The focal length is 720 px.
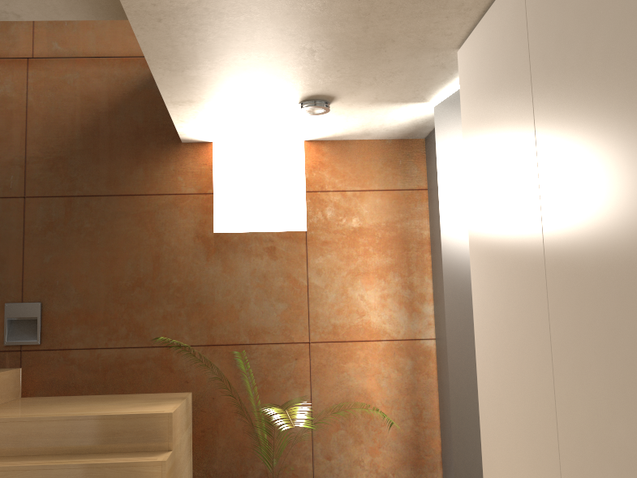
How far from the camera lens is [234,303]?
4.57 metres

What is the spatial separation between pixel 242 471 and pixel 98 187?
201 centimetres

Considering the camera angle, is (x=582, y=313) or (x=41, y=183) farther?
(x=41, y=183)

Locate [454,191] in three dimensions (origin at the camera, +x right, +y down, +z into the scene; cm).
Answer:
(70, -25, 373)

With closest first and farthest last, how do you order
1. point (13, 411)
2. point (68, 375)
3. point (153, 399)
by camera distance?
1. point (13, 411)
2. point (153, 399)
3. point (68, 375)

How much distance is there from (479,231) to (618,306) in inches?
44.3

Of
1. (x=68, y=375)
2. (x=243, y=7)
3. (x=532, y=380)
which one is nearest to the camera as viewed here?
(x=532, y=380)

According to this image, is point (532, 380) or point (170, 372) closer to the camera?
point (532, 380)

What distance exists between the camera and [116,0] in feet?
10.6

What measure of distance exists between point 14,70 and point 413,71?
273 centimetres

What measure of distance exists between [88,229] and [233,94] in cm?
149

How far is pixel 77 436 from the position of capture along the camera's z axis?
345 cm

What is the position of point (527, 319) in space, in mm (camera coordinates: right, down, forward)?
(700, 268, 2447)

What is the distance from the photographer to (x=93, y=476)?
10.5 feet

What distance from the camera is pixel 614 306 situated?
1.85m

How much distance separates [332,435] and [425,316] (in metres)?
0.95

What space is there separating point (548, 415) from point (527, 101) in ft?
3.31

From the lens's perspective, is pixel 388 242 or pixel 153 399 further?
pixel 388 242

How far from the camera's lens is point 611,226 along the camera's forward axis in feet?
6.09

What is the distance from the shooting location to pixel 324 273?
4640 millimetres

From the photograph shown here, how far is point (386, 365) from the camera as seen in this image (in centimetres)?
461

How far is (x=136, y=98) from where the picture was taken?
467cm

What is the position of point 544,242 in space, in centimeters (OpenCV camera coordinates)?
(71, 1, 229)
